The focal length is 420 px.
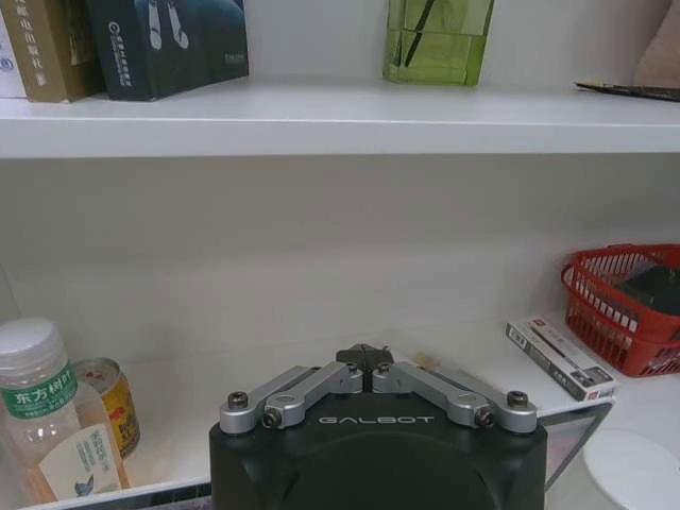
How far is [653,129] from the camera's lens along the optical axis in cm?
26.7

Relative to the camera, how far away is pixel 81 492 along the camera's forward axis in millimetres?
311

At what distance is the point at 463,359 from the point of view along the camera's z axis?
0.58m

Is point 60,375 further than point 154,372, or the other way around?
point 154,372

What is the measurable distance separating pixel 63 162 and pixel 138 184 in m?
0.07

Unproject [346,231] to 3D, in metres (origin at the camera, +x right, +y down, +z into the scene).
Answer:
(0.007, -0.038, 0.522)

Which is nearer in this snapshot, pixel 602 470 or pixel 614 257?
pixel 602 470

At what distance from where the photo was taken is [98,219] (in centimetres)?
43.8

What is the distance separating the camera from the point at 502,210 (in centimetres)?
56.8

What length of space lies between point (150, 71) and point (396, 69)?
0.836ft

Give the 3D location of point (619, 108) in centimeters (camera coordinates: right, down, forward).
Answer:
(22.0, -12.1, 32.7)

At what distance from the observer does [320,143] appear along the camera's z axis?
216 millimetres

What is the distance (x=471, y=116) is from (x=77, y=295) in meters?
0.46

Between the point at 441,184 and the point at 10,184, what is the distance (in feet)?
1.52

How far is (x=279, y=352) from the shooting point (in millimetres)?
570

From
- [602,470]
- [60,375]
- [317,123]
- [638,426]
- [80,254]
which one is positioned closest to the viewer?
[317,123]

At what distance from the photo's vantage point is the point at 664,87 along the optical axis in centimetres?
42.0

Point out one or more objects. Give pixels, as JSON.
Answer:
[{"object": "red mesh basket", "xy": [629, 303]}]
